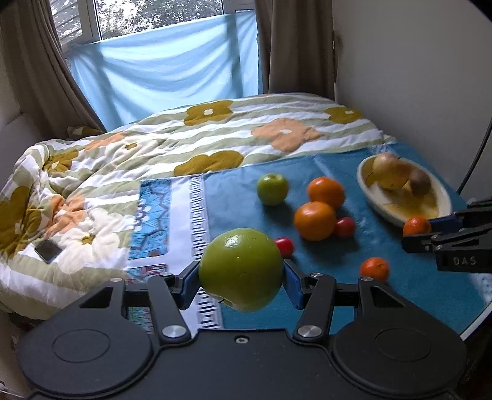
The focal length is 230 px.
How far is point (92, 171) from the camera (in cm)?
87.2
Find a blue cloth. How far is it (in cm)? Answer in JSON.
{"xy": [134, 77], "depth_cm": 122.2}
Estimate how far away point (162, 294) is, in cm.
8.5
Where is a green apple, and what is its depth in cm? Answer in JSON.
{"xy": [241, 264], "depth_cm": 11.8}
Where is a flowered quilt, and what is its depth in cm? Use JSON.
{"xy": [72, 193], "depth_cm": 79.0}
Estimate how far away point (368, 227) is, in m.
0.32
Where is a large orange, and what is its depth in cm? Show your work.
Position in the image: (315, 220)
Opposite edges: (315, 201), (315, 241)
Size in pixels = 241 - 201 = 40 px
Real size ~ 5.4 cm
Depth = focal length * real size / size in pixels = 230 * 5.4 / 40 = 31.1 cm
